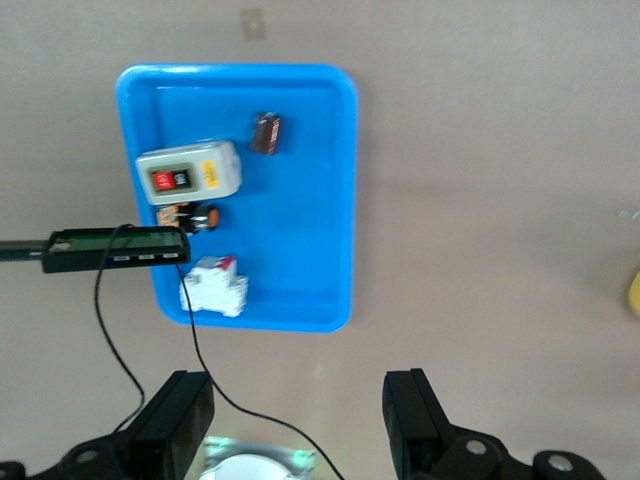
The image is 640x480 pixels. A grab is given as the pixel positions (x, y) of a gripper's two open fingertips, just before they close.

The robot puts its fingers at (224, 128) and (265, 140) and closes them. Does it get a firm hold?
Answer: No

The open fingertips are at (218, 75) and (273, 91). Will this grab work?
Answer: No

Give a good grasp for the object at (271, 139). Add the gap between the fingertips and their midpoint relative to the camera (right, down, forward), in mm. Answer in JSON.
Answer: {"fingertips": [[248, 125], [290, 137]], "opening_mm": 50, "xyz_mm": [-62, -129, 444]}

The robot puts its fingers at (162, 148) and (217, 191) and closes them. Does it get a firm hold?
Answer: No

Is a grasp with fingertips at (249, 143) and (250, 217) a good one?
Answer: No

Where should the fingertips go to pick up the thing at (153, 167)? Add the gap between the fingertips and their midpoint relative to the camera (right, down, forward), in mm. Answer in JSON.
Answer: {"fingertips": [[184, 135], [203, 202]], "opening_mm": 80, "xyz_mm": [-151, -87, 452]}

